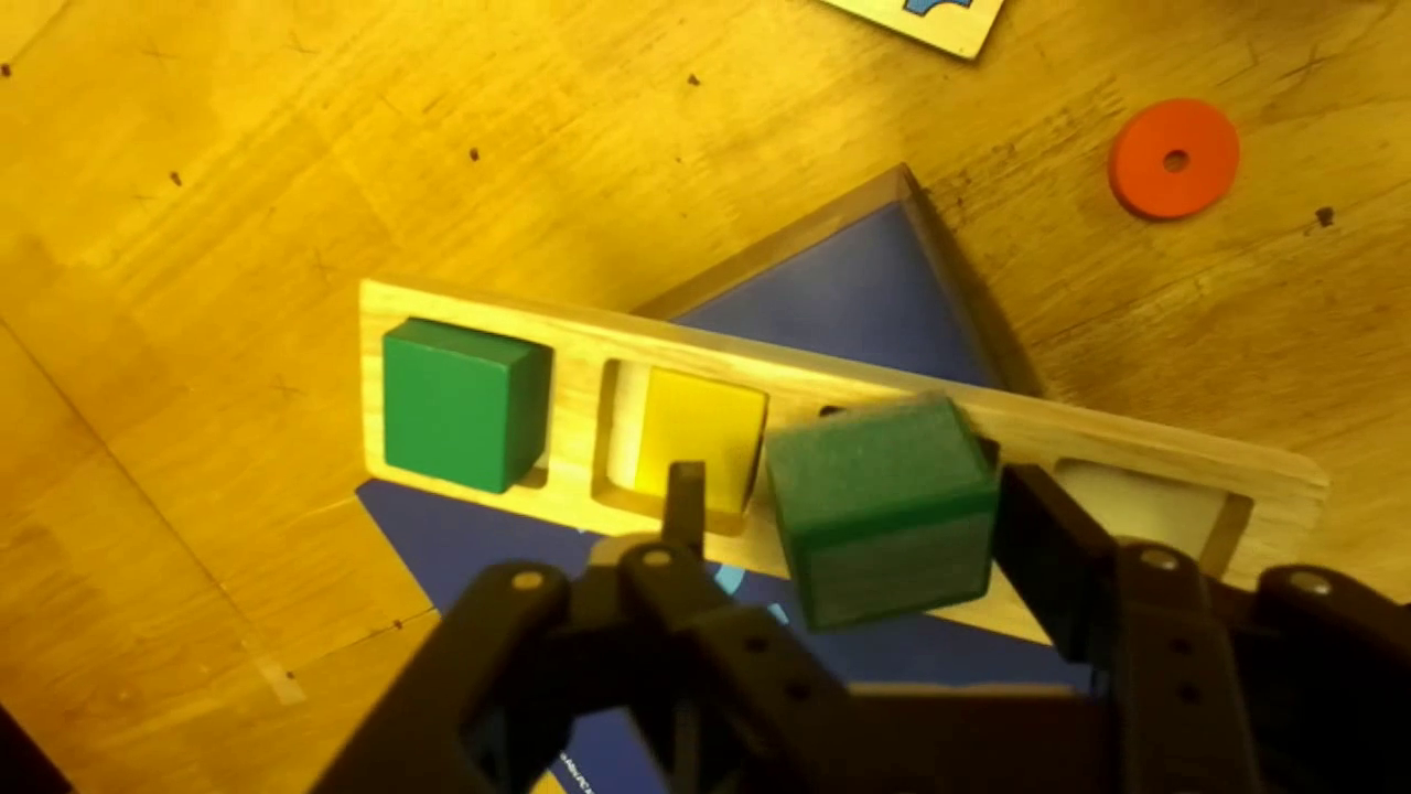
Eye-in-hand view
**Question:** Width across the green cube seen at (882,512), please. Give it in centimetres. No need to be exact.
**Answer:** 4 cm

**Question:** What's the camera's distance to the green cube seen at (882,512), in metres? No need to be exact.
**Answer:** 0.15 m

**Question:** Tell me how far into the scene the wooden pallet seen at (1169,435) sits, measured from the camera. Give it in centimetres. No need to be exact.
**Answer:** 17 cm

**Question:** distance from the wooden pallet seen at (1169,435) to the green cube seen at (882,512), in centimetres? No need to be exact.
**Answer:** 7 cm

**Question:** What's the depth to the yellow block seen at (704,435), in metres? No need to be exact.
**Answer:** 0.19 m

